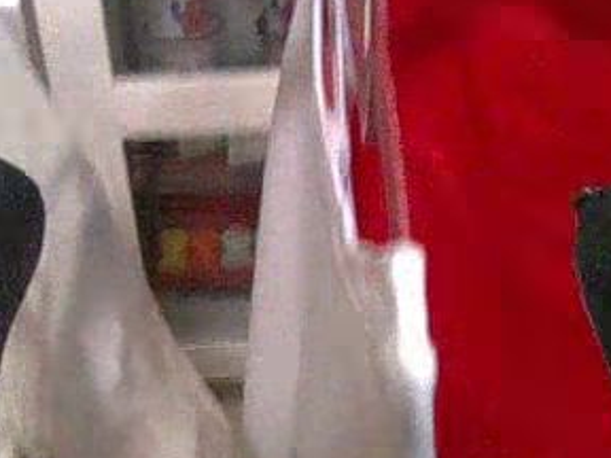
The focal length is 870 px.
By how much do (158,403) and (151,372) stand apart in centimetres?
1.5

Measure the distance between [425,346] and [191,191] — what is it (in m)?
0.772

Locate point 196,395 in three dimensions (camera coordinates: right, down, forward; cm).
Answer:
(-5.7, 8.6, 45.5)

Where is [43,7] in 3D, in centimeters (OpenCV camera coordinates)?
(-23.1, -19.5, 73.5)

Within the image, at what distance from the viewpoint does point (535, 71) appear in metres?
0.307

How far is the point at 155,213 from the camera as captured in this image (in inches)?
36.71

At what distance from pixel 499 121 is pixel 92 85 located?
551mm

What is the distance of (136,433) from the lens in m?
0.391

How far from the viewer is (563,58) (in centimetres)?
29.6

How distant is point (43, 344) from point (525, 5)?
0.221m

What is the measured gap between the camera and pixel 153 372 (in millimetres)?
417

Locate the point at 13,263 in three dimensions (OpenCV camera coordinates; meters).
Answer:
(-0.032, 0.004, 0.093)

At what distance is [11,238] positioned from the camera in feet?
0.300

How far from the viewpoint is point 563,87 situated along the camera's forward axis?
29.9cm

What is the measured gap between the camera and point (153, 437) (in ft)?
1.314

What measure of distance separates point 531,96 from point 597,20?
0.039 m

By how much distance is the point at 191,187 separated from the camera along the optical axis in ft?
3.019
